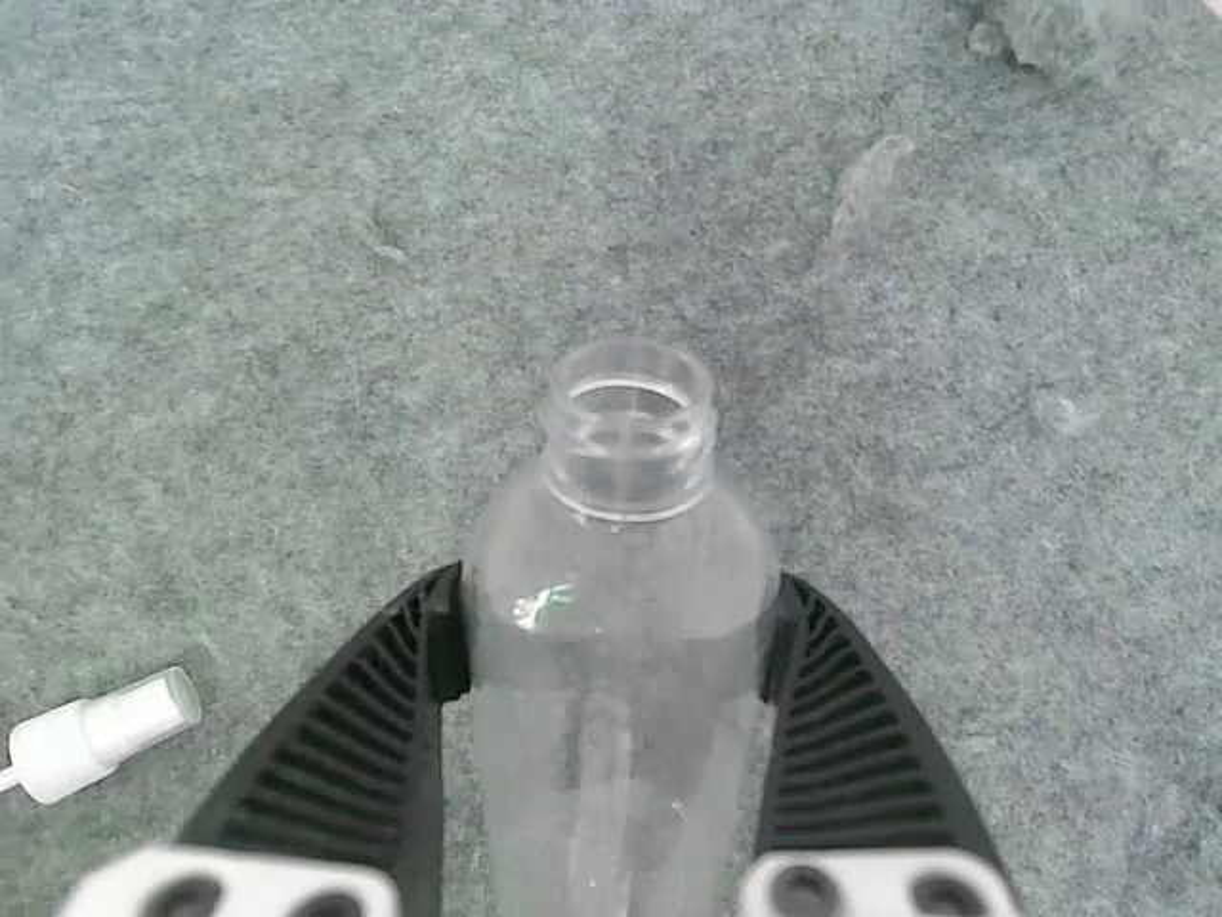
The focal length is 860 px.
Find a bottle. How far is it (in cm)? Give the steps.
Pixel: (621, 574)
Edges: (468, 627), (766, 627)
Apparent size = 766 - 468 = 298 px
Real size ≈ 4.2 cm
Distance = focal length · real size / apparent size = 860 · 4.2 / 298 = 12.1 cm
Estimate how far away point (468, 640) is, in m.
0.125
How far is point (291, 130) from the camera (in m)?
0.305
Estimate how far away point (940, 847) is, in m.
0.082
